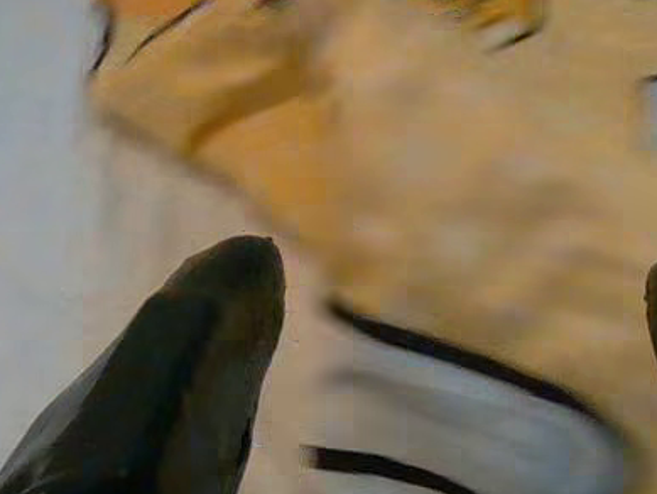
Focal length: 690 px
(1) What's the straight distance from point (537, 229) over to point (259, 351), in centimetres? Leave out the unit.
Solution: 11.6
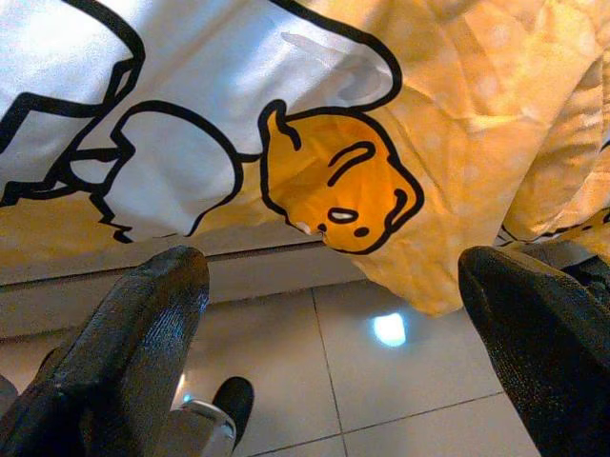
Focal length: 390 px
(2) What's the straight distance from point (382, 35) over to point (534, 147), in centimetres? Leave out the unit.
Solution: 10.7
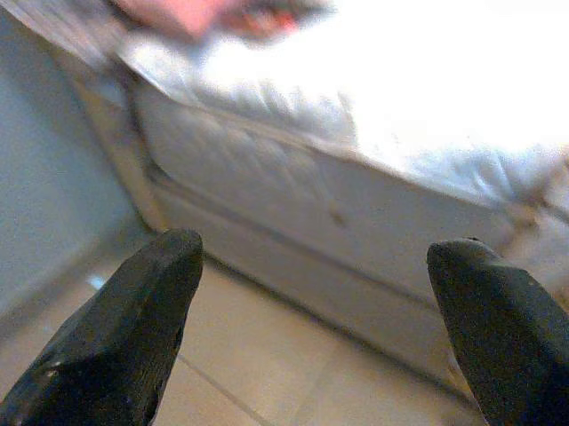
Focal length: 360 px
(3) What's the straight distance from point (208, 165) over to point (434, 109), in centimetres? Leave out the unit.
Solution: 43.1
